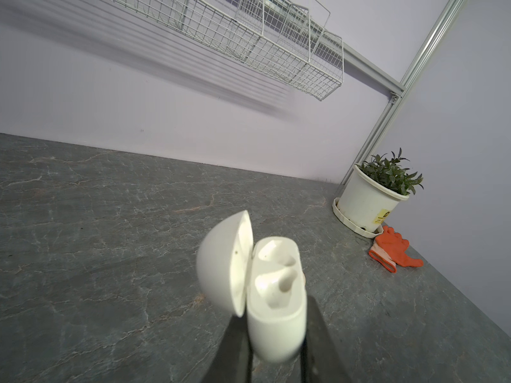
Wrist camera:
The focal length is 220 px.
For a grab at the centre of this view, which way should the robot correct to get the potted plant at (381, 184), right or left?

right

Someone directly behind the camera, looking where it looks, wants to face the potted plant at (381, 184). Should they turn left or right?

right

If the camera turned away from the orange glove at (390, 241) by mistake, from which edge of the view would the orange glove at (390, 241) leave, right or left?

right

